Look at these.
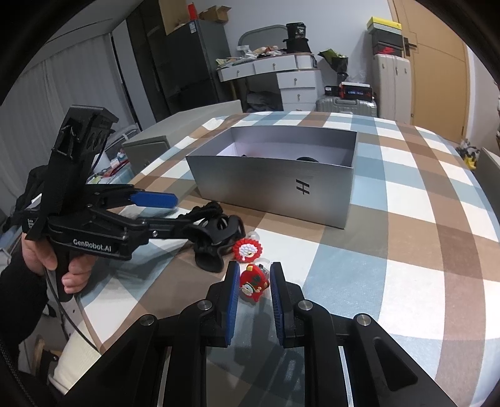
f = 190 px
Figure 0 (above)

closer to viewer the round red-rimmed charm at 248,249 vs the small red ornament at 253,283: the small red ornament
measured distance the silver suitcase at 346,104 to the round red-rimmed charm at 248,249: 1416mm
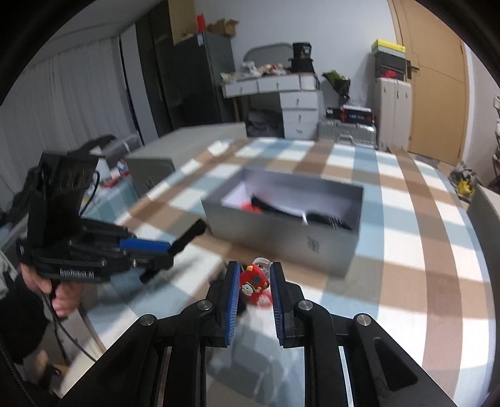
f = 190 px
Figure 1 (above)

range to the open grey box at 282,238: 196mm
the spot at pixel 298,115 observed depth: 1535mm
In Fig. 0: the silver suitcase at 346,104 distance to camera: 1091mm
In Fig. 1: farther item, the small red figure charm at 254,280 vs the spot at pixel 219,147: the spot at pixel 219,147
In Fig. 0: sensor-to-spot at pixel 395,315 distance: 98mm
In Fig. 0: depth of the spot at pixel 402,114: 1037mm
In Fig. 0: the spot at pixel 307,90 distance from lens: 1348mm
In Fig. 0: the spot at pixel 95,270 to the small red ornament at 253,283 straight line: 226mm
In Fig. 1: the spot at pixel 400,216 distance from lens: 243mm
